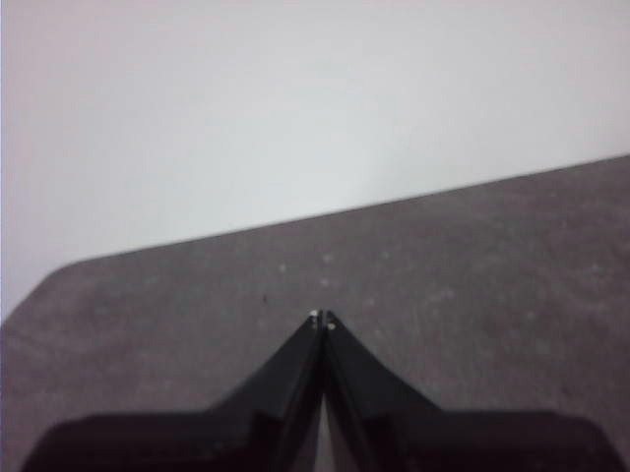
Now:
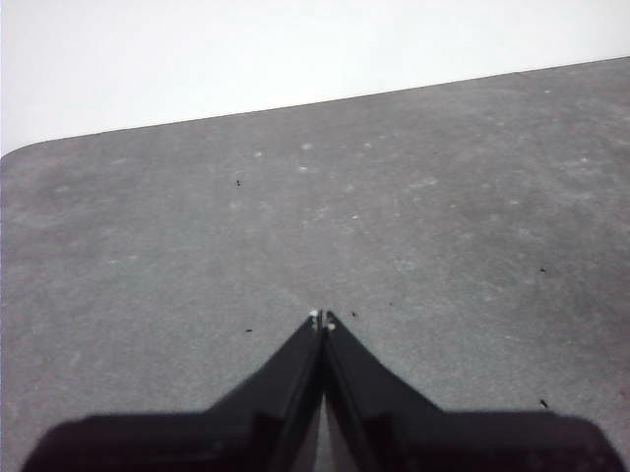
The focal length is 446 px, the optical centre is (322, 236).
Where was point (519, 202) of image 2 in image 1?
[535, 314]
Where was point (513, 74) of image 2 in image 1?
[518, 177]
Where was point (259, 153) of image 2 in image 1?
[283, 267]
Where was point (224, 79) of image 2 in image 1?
[250, 197]
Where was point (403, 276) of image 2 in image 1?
hidden
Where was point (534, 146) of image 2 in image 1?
[544, 253]
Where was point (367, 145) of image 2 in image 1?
[384, 255]
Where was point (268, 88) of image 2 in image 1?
[289, 203]
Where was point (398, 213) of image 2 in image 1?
[418, 329]
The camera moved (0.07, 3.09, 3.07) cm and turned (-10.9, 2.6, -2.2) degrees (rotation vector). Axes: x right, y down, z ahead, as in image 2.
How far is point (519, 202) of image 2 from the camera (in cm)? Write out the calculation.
Same point in image 1: (535, 314)
Lens distortion: small
With the camera's turn undone = (535, 314) rotated by (10.9, -2.6, 2.2) degrees = (506, 235)
Shift in y = 235 − 202 = 33 px
Pixels from centre = 235 − 236 = -1 px
Depth = (focal length × move down − pixels from centre × move ahead) / shift = (446 × 3.09 − (-1) × 3.07) / 33 = (1378.14 − (-3.07)) / 33 = 1381.21 / 33 = 41.9 cm
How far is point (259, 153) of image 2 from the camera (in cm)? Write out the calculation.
Same point in image 1: (283, 267)
Lens distortion: small
With the camera's turn undone = (283, 267) rotated by (10.9, -2.6, 2.2) degrees = (263, 180)
Shift in y = 180 − 153 = 27 px
Pixels from centre = 180 − 236 = -56 px
Depth = (focal length × move down − pixels from centre × move ahead) / shift = (446 × 3.09 − (-56) × 3.07) / 27 = (1378.14 − (-171.92)) / 27 = 1550.06 / 27 = 57.4 cm
